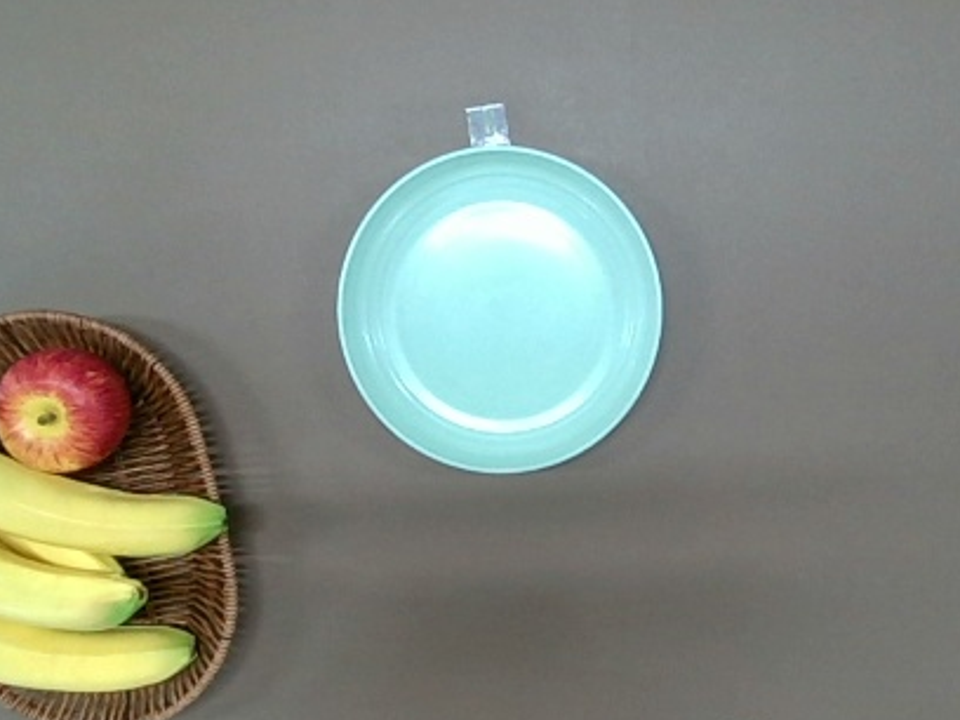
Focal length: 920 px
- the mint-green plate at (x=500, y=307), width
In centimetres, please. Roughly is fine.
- 20 cm
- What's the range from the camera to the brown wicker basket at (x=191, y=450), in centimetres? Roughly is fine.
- 57 cm
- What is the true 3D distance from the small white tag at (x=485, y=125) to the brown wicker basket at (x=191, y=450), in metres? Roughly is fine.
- 0.27 m
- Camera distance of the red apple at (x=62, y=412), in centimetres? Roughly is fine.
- 53 cm
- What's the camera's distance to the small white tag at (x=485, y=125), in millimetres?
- 563 mm
